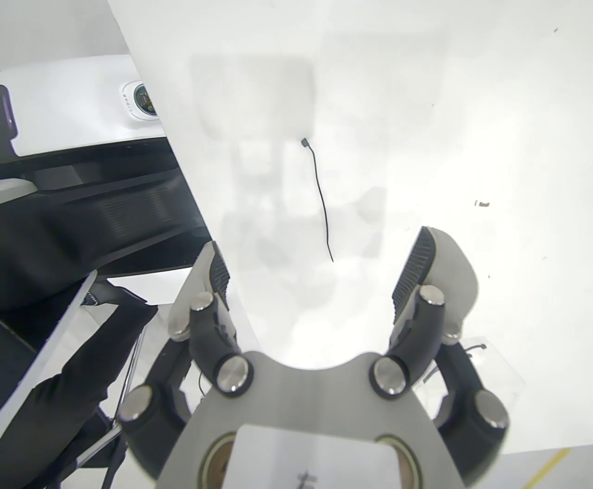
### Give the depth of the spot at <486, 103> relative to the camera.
about 12.8 centimeters

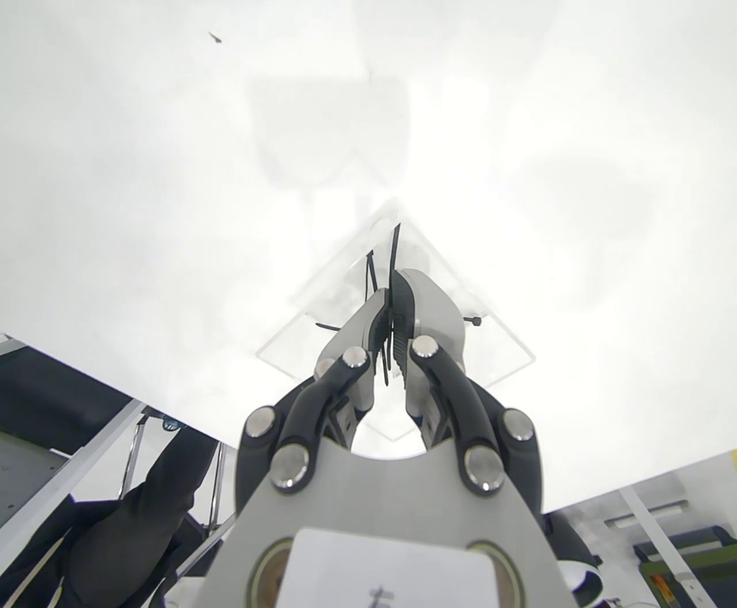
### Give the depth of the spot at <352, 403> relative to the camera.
about 8.1 centimeters

